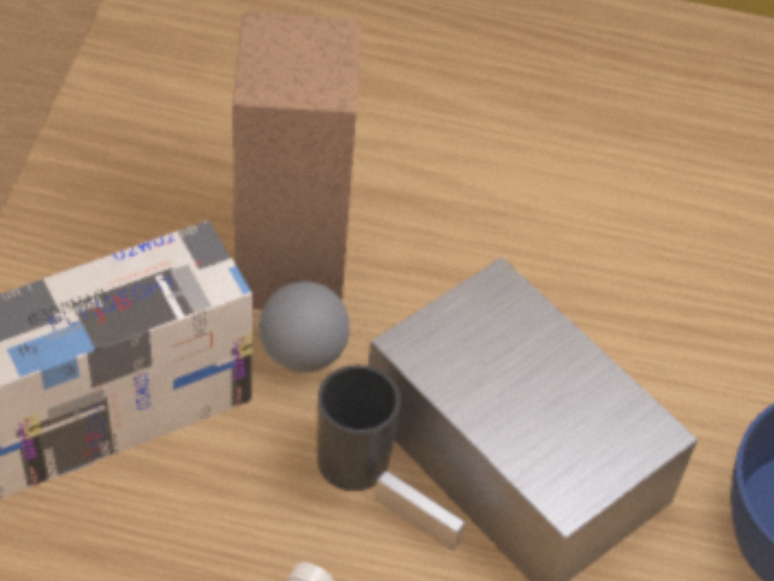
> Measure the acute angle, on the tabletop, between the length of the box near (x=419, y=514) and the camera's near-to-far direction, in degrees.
Approximately 59°
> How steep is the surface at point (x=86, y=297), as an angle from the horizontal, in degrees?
Approximately 0°
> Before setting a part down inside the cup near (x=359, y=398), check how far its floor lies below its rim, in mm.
Approximately 78 mm
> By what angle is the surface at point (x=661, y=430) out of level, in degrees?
Approximately 0°
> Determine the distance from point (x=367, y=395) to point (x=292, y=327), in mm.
Approximately 74 mm
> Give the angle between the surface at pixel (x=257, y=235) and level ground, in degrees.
Approximately 90°
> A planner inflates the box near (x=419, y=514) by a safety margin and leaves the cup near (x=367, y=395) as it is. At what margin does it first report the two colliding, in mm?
Approximately 6 mm
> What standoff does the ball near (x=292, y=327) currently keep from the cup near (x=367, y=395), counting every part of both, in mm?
Approximately 39 mm
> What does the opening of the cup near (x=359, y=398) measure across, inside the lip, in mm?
Approximately 50 mm
